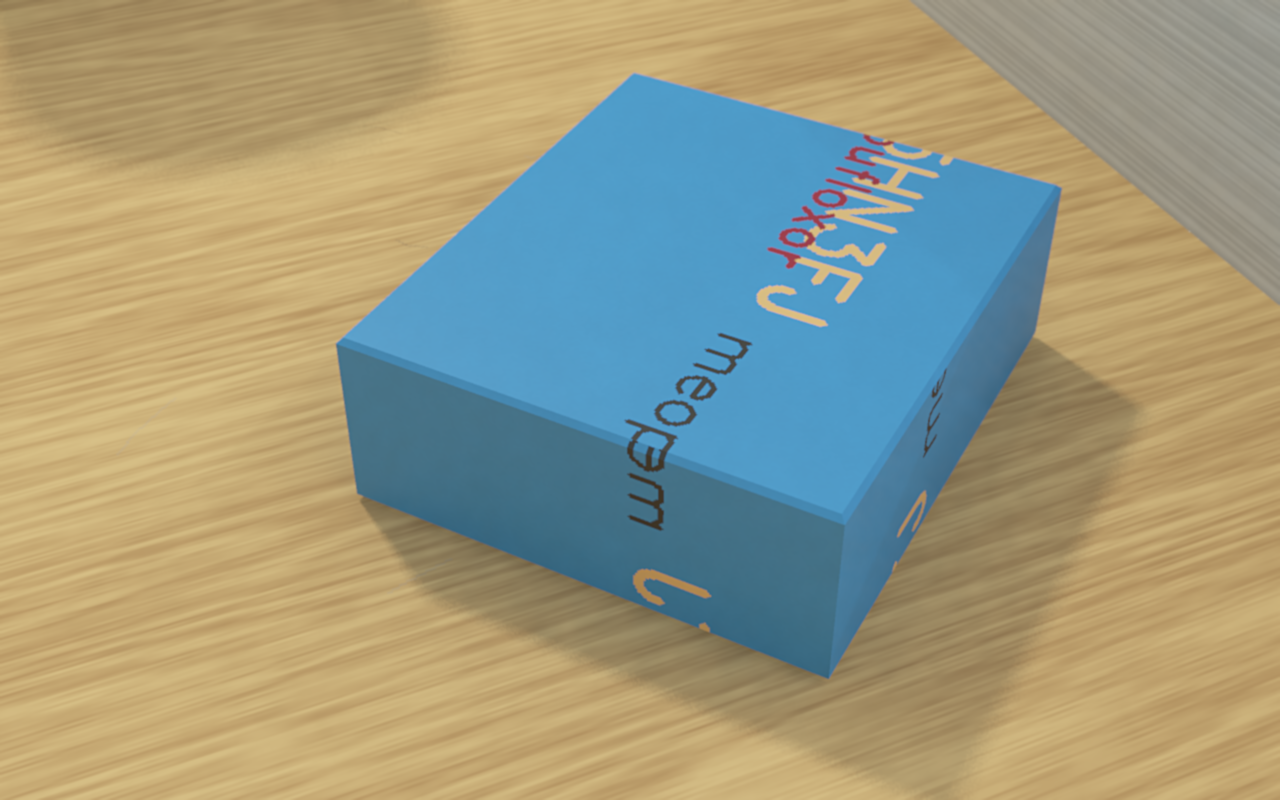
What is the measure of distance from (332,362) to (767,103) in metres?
0.109

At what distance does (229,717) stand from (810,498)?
0.078 m

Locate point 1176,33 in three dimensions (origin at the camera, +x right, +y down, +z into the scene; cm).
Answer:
(9.1, -6.2, 29.2)

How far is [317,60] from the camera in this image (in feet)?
1.146

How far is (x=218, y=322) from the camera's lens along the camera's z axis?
0.282m

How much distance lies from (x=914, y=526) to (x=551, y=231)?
2.63 inches

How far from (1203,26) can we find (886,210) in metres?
0.072

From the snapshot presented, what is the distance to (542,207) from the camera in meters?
0.255

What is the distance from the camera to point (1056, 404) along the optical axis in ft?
0.872

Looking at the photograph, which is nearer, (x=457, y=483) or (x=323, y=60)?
(x=457, y=483)

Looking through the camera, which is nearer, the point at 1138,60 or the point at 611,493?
the point at 611,493

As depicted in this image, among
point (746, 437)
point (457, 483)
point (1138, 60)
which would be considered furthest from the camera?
point (1138, 60)

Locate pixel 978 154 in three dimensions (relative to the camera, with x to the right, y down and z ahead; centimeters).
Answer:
(6.3, -4.6, 32.2)

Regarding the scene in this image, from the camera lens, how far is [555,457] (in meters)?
0.223

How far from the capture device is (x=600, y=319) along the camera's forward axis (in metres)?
0.234

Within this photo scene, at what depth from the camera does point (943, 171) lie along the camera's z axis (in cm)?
26.3

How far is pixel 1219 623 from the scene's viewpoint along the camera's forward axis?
231 millimetres

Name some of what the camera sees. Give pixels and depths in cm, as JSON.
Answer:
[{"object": "box", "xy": [705, 360], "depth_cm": 22.7}]
